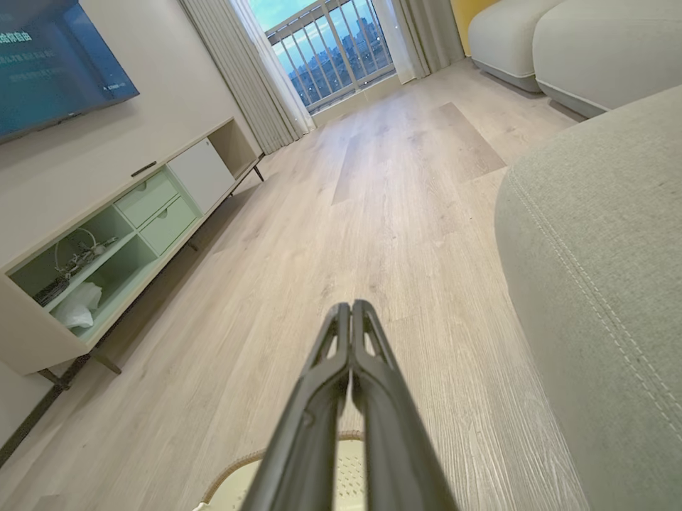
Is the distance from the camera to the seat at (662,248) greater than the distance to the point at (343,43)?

no

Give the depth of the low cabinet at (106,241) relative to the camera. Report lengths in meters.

Roughly 1.50m from the viewpoint.

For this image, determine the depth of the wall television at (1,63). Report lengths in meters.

The wall television at (1,63) sits about 1.45m away.

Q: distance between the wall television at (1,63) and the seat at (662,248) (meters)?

I'd say 2.22m.

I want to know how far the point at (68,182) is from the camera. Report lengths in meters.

Roughly 1.66m.

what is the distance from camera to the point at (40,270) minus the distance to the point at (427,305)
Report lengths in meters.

The point at (40,270) is 0.48m farther back.

